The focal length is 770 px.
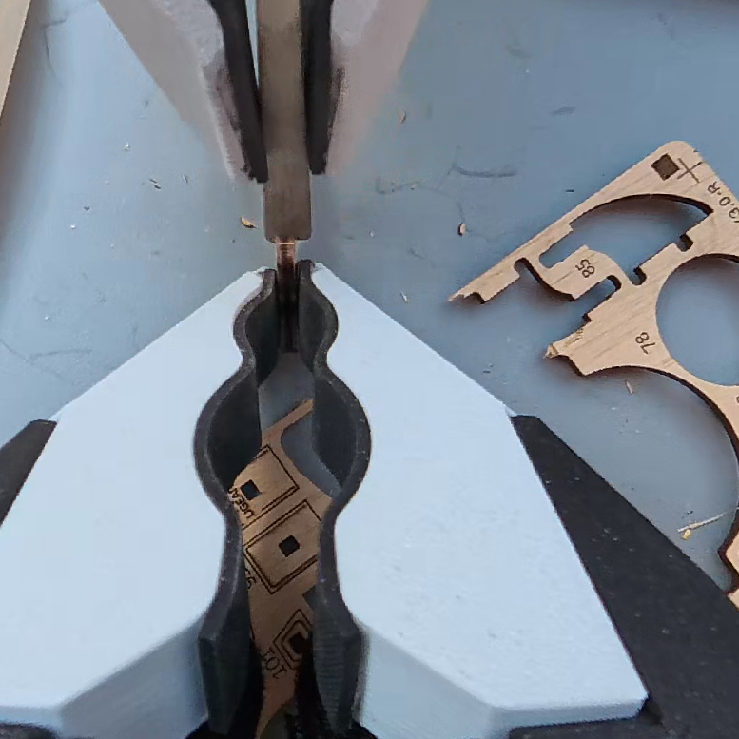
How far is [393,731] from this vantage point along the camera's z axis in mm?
73

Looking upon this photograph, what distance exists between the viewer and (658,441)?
6.26 inches

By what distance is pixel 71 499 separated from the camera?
0.08 m

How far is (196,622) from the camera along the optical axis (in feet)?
0.23

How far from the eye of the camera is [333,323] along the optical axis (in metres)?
0.12

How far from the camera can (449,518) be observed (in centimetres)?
8.3
